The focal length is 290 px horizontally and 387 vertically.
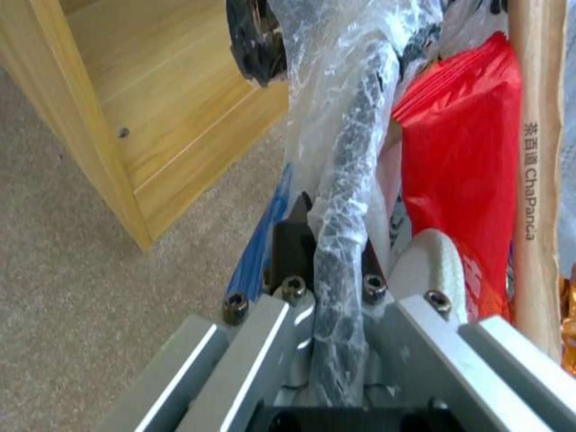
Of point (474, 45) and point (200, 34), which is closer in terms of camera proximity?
point (474, 45)

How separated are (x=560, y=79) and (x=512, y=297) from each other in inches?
3.51

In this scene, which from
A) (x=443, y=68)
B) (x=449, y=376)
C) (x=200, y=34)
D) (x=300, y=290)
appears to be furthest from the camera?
(x=200, y=34)

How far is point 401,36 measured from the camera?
130mm

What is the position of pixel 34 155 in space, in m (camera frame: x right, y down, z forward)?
(-0.389, -0.073, 0.445)

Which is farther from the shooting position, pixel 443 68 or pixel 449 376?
pixel 443 68

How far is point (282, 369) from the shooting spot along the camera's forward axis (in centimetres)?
8.8

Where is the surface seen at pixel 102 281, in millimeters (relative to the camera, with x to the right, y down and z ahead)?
(-242, 62, 380)

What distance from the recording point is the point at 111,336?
0.354 meters

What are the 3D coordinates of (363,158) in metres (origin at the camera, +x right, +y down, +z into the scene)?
(0.031, -0.018, 0.118)

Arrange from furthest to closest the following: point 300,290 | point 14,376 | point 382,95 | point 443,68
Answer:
point 14,376 → point 443,68 → point 382,95 → point 300,290

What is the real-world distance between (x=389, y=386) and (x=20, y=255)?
47.8 cm

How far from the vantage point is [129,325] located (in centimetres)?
36.3

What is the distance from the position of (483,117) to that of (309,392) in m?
0.132

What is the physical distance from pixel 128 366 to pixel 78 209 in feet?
0.644

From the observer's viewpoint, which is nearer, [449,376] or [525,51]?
[449,376]

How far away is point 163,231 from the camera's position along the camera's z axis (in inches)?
16.47

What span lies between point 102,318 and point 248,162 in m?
0.267

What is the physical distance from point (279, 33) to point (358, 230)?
0.474 feet

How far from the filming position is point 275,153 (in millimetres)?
506

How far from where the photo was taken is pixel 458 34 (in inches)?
5.90

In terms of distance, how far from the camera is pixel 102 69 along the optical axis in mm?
409

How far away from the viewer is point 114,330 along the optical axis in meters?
0.357
